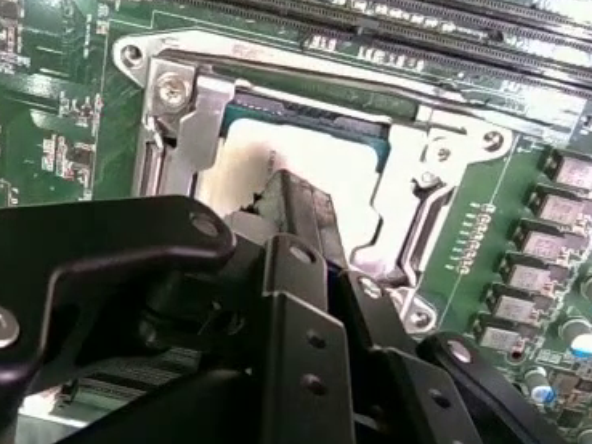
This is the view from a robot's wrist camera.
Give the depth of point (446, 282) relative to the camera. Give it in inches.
around 7.4 inches

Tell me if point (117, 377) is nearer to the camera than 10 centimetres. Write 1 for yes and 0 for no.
0

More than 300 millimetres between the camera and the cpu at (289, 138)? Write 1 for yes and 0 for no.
0

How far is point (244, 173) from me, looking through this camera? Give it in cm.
around 16.8 centimetres

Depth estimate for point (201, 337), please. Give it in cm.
around 11.2 centimetres

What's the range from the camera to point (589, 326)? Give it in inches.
around 7.4 inches

